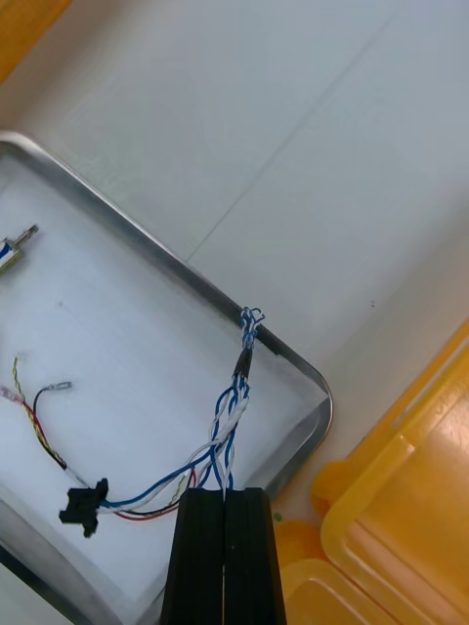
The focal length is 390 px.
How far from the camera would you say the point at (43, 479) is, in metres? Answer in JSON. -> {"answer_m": 0.306}
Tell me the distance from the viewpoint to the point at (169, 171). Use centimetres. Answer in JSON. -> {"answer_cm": 31.2}
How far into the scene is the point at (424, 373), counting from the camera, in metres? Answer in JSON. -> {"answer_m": 0.310}
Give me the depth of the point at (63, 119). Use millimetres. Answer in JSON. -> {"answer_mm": 311}
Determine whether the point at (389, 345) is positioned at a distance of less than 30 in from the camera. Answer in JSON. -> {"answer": true}
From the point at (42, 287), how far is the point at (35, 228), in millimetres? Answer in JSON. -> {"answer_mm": 48}
